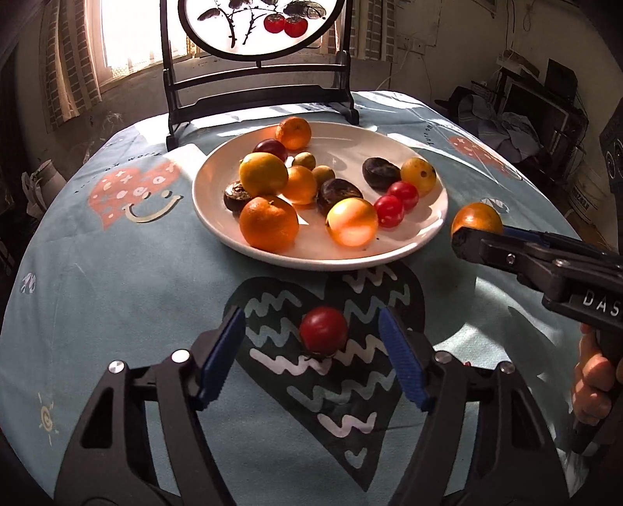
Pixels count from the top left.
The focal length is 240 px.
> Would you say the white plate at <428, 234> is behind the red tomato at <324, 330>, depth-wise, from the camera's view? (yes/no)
Yes
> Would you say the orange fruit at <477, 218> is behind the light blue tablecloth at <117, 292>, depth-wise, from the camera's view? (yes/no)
No
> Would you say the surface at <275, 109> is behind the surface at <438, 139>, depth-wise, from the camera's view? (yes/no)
Yes
